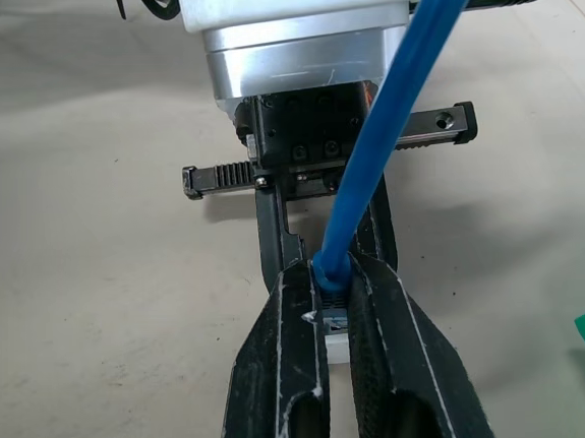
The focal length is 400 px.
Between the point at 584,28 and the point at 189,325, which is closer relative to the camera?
the point at 189,325

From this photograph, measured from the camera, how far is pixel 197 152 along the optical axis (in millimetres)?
184

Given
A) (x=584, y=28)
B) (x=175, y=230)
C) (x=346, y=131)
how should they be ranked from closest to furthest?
(x=346, y=131), (x=175, y=230), (x=584, y=28)

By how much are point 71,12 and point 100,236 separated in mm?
158

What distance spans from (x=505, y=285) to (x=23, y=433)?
17.6 centimetres

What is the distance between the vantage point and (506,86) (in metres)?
0.205

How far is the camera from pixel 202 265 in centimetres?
15.8

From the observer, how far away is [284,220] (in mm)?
135

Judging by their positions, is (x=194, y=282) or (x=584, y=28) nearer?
(x=194, y=282)

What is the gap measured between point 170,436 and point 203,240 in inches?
2.80

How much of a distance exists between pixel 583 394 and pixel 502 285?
0.043 meters

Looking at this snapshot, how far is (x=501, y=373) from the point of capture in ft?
0.445

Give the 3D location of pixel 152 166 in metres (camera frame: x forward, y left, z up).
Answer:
(0.181, 0.063, 0.024)

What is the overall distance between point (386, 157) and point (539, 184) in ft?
0.465

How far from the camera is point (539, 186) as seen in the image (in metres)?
0.174

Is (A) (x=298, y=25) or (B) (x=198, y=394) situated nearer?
(A) (x=298, y=25)

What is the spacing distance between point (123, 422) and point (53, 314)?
4.9 centimetres

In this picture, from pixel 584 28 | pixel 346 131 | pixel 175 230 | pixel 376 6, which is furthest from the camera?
pixel 584 28

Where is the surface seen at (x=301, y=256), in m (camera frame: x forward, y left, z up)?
(0.130, -0.003, -0.012)

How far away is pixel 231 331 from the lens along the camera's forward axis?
146 mm

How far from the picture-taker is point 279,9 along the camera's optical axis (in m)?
0.074

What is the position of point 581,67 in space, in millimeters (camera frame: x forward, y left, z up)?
(212, -153, 80)

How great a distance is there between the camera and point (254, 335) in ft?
0.227
